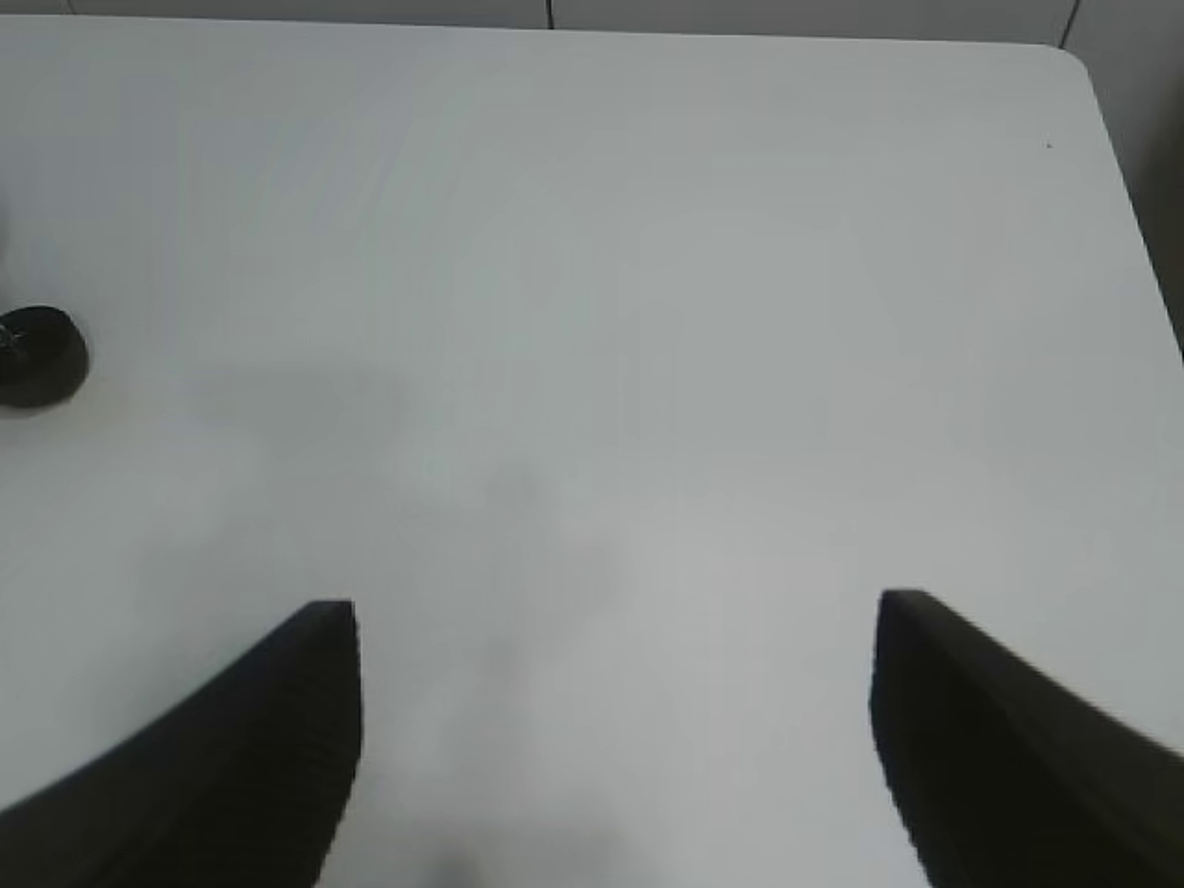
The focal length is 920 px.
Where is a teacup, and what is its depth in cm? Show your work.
Position in the image: (37, 357)
Edges: (44, 306), (44, 407)
Span in pixels = 407 − 306 = 101 px
True span ≈ 4.8 cm
Depth = focal length × true span / span in pixels = 920 × 4.8 / 101 = 43.7 cm
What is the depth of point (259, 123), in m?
0.54
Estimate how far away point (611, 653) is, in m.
0.36
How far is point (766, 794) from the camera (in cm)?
33.4
